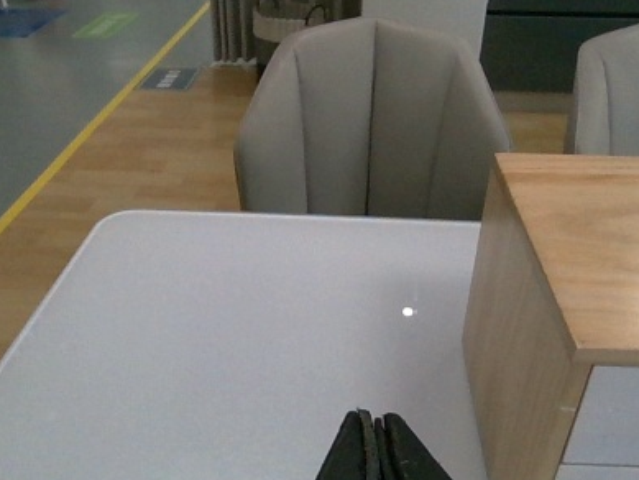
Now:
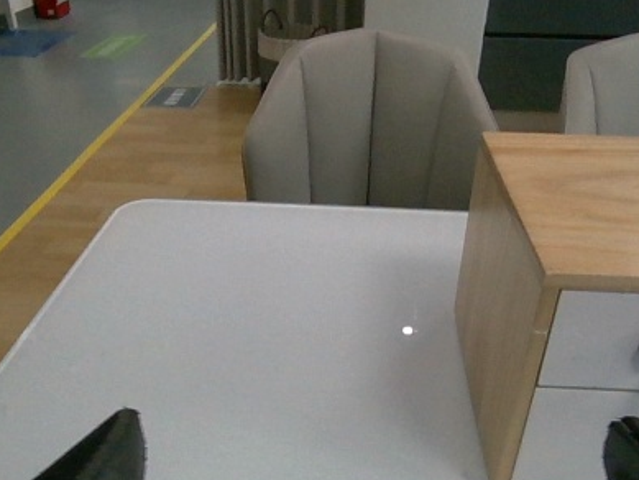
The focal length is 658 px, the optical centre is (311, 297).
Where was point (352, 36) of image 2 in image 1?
[350, 27]
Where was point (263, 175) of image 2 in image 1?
[257, 177]
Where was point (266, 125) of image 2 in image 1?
[259, 128]
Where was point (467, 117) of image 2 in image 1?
[473, 117]
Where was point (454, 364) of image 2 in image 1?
[462, 404]
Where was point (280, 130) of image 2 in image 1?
[273, 133]
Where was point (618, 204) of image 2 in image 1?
out of view
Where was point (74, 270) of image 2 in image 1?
[52, 293]
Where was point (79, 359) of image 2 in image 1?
[54, 401]
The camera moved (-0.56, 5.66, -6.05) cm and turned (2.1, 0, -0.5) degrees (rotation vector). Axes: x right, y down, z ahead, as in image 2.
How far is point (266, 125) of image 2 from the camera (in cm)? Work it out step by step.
Match in image 1: (259, 128)
Lens distortion: small
Corrected for the turn = (259, 128) rotated by (-2.1, 0, 0.5) degrees = (261, 153)
Parallax in y = 153 − 125 = 28 px
Pixels from centre = 153 − 297 = -144 px
Depth = (focal length × move down − pixels from centre × move ahead) ÷ parallax = (658 × 5.66 − (-144) × (-6.05)) ÷ 28 = (3724.28 − 871.2) ÷ 28 = 2853.08 ÷ 28 = 101.9 cm
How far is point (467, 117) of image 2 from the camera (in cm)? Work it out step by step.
Match in image 1: (473, 117)
Lens distortion: small
Corrected for the turn = (473, 117) rotated by (-2.1, 0, 0.5) degrees = (473, 144)
Parallax in y = 144 − 117 = 27 px
Pixels from centre = 144 − 297 = -153 px
Depth = (focal length × move down − pixels from centre × move ahead) ÷ parallax = (658 × 5.66 − (-153) × (-6.05)) ÷ 27 = (3724.28 − 925.65) ÷ 27 = 2798.63 ÷ 27 = 103.7 cm
